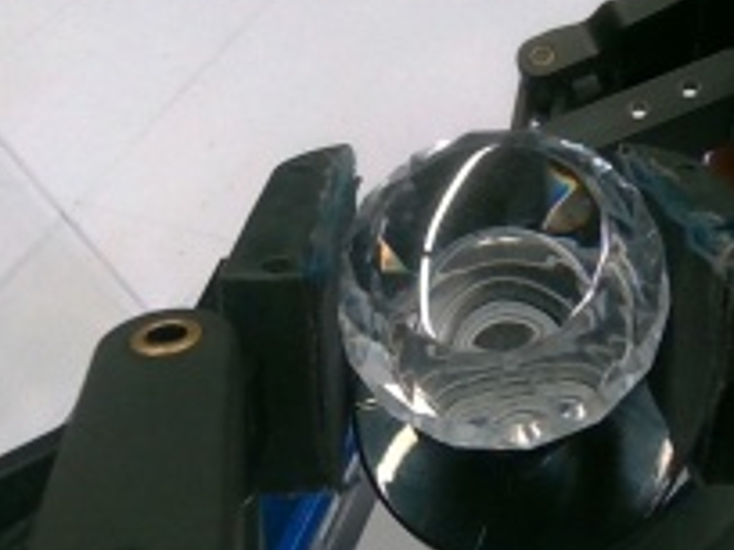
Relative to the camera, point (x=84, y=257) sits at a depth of 311 mm.
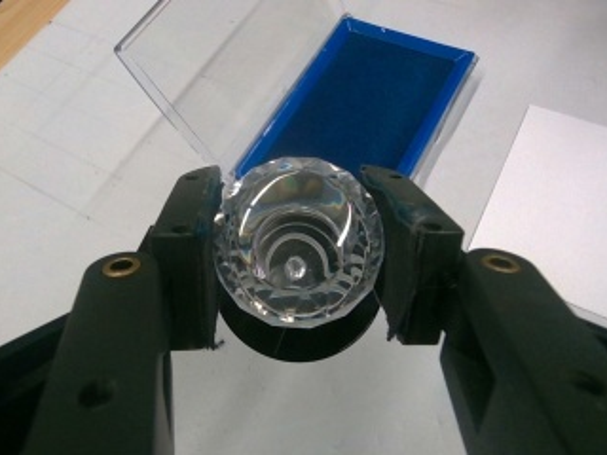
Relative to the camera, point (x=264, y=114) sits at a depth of 255 mm.
